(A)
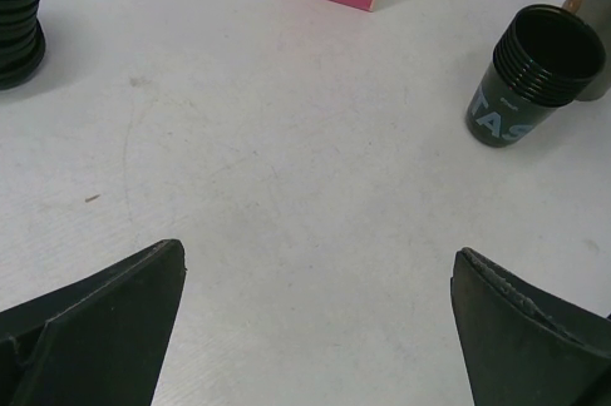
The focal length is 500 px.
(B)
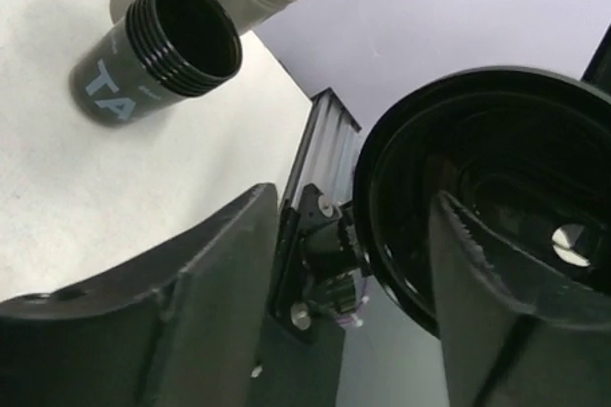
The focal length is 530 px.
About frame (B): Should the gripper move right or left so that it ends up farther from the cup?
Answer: right
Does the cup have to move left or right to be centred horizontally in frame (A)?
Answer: left
